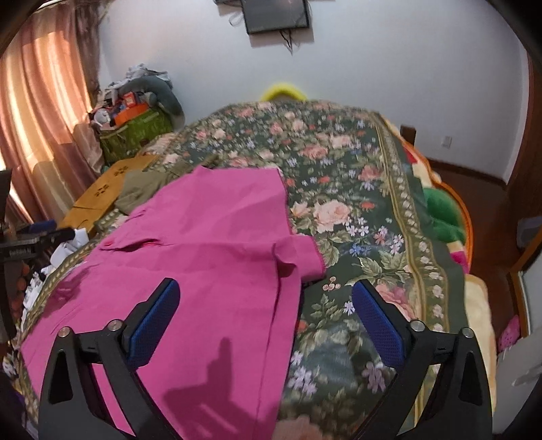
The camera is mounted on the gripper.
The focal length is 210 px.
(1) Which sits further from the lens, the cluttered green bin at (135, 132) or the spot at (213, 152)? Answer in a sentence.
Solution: Between the spot at (213, 152) and the cluttered green bin at (135, 132), the greater distance from the camera belongs to the cluttered green bin at (135, 132).
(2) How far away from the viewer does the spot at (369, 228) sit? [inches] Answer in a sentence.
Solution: The spot at (369, 228) lies at roughly 9.6 in from the camera.
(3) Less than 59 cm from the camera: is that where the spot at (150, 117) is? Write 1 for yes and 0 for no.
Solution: 0
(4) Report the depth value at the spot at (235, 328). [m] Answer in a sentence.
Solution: The distance from the camera to the spot at (235, 328) is 0.166 m.
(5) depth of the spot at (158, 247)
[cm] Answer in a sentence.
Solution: From the lens, the spot at (158, 247) is about 23.0 cm away.
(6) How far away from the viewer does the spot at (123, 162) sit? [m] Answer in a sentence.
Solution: The z-distance from the camera to the spot at (123, 162) is 0.822 m.
